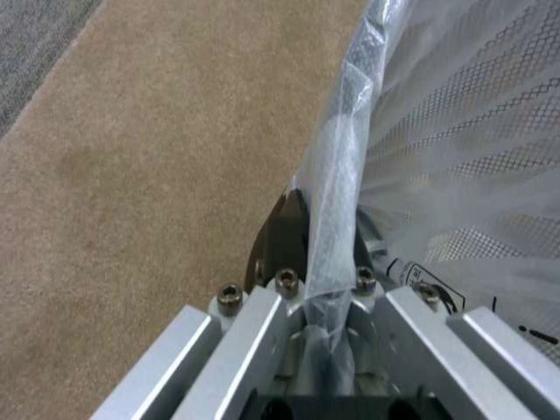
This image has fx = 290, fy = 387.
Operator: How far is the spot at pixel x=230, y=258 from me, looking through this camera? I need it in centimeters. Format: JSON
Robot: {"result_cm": 39.0}
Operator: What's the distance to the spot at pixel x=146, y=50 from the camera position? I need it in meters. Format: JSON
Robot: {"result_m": 0.454}
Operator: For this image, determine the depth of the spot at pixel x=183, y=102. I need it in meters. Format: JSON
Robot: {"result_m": 0.443}
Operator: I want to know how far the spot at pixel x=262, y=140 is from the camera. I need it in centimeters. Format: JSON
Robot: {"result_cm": 45.8}
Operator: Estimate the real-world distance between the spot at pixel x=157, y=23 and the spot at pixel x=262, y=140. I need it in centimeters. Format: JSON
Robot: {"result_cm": 23.7}
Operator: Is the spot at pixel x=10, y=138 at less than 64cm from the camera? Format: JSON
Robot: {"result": true}
